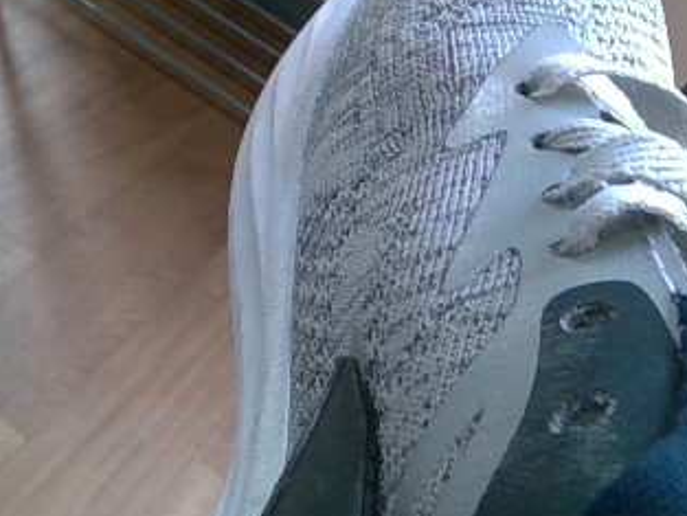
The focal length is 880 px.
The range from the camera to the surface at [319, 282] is 12.0 centimeters.
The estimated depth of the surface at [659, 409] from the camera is 7.5 centimeters.
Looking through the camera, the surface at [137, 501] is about 65.6 centimeters away.
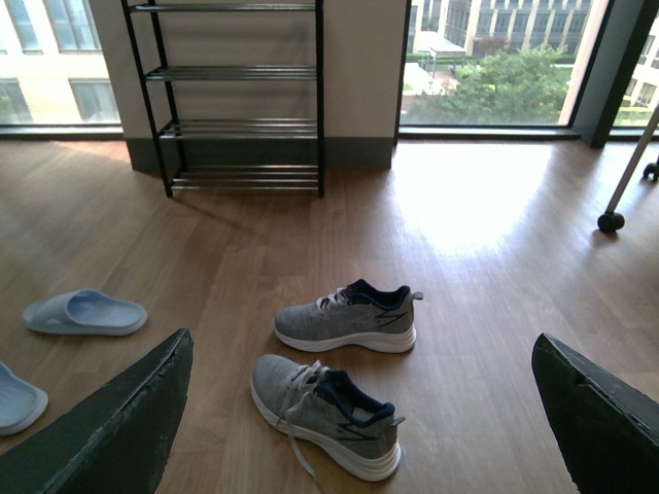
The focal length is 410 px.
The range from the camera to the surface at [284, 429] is 61.5 centimeters.
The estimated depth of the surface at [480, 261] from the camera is 103.9 centimeters.
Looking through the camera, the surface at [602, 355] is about 76.8 centimeters away.
